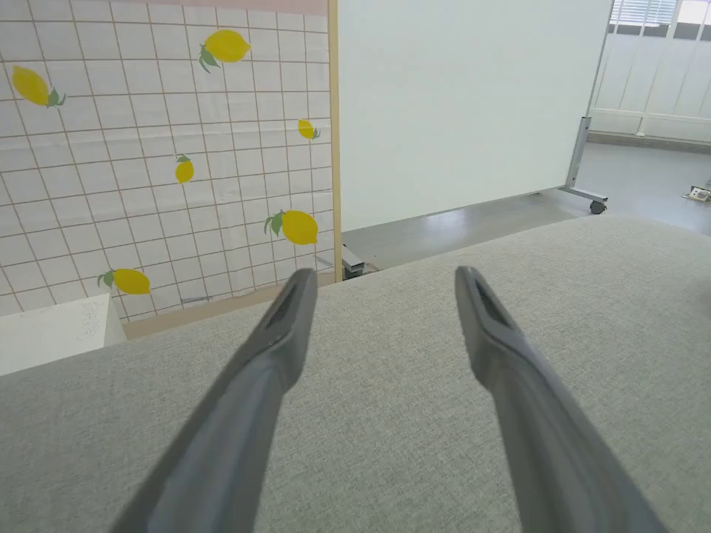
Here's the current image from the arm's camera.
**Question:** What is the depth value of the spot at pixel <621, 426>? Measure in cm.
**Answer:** I'd estimate 18.3 cm.

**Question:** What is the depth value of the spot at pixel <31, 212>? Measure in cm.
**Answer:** I'd estimate 57.4 cm.

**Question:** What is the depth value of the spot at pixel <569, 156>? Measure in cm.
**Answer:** I'd estimate 142.3 cm.

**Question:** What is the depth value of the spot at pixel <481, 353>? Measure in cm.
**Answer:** I'd estimate 9.3 cm.

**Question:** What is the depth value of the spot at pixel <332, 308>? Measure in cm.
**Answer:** I'd estimate 28.4 cm.

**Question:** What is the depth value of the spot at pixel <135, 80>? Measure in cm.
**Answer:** I'd estimate 55.7 cm.

